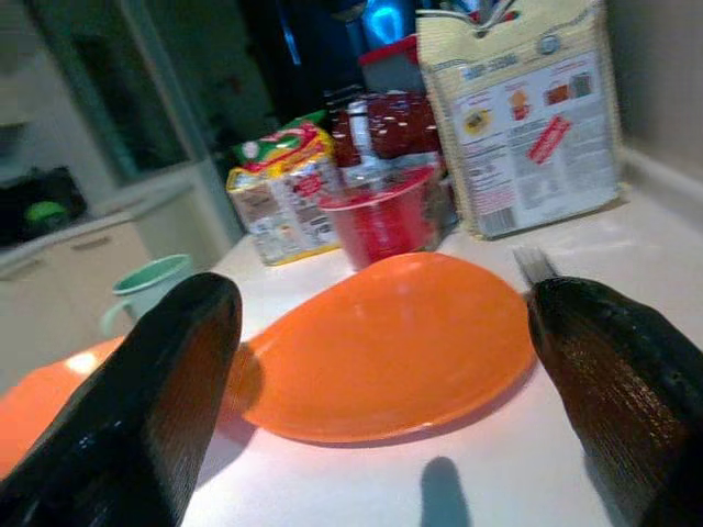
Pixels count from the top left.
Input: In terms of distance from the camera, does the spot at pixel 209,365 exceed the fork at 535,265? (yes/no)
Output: no
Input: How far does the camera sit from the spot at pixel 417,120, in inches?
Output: About 18.9 in from the camera.
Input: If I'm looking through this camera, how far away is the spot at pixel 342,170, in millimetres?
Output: It's 542 mm away.
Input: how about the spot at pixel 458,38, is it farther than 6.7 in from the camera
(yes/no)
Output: yes
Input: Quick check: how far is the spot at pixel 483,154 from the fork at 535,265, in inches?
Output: I get 4.4 in.
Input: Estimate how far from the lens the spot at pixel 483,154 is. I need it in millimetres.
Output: Roughly 403 mm.
